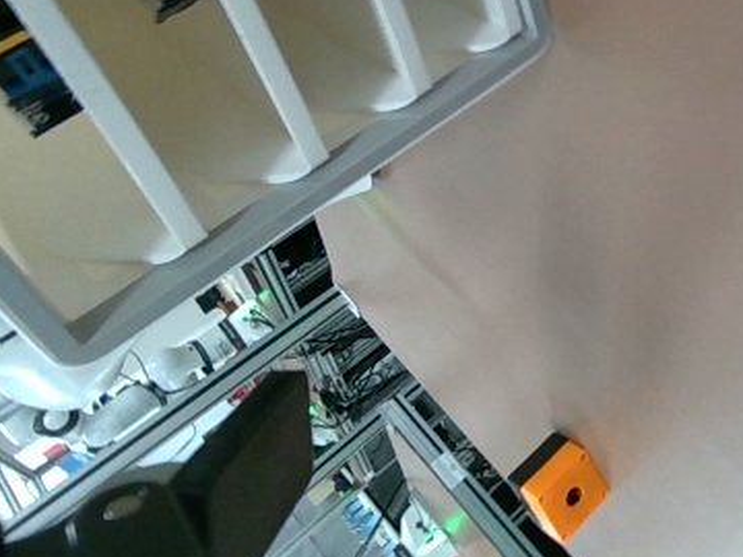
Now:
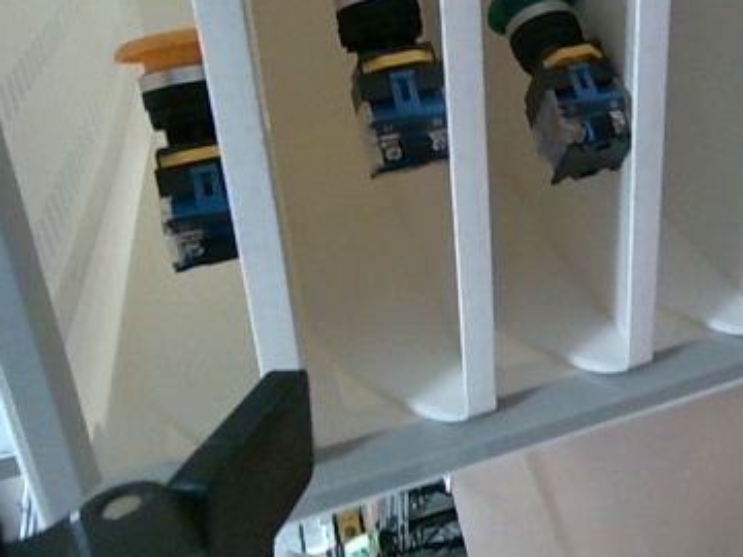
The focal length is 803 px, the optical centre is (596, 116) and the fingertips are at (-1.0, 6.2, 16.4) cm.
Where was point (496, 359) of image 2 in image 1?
[318, 130]
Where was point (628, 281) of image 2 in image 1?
[391, 36]
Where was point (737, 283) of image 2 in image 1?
[481, 14]
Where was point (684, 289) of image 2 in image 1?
[443, 33]
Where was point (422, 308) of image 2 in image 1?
[245, 110]
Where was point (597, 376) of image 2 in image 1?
[397, 112]
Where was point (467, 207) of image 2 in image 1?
[243, 15]
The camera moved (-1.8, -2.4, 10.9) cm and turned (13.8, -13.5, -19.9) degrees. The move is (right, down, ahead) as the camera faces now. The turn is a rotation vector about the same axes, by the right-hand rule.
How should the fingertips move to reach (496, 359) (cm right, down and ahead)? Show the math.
Match in image 1: (318, 130)
Lens distortion: small
Without the rotation = (318, 130) rotated by (-13.8, 13.5, 19.9) degrees = (489, 257)
Shift in y = 257 - 359 = -102 px
Pixels from centre = 257 - 116 = 141 px
Depth = (focal length × move down - pixels from centre × move ahead) / shift = (803 × (-2.4) - 141 × 10.9) / (-102) = (-1927.2 - 1536.9) / (-102) = -3464.1 / (-102) = 34.0 cm
Right of the camera = (x - centre x) × depth / focal length = (496 - 596) × 34.0 / 803 = -4.2 cm
Down from the camera = (y - centre y) × depth / focal length = (359 - 116) × 34.0 / 803 = 10.3 cm
From the fingertips = (right, down, depth) - fingertips = (-4.2, 10.3, 34.0) - (-1.0, 6.2, 16.4) = (-3.2, 4.1, 17.6) cm
Would closing now pinch that exact spot? no
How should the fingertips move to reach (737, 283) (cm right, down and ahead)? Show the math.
Match in image 1: (481, 14)
Lens distortion: small
Without the rotation = (481, 14) rotated by (-13.8, 13.5, 19.9) degrees = (676, 205)
Shift in y = 205 - 283 = -78 px
Pixels from centre = 205 - 116 = 89 px
Depth = (focal length × move down - pixels from centre × move ahead) / shift = (803 × (-2.4) - 89 × 10.9) / (-78) = (-1927.2 - 970.1) / (-78) = -2897.3 / (-78) = 37.1 cm
Right of the camera = (x - centre x) × depth / focal length = (737 - 596) × 37.1 / 803 = 6.5 cm
Down from the camera = (y - centre y) × depth / focal length = (283 - 116) × 37.1 / 803 = 7.7 cm
From the fingertips = (right, down, depth) - fingertips = (6.5, 7.7, 37.1) - (-1.0, 6.2, 16.4) = (7.5, 1.5, 20.7) cm
Would closing now pinch that exact spot? no
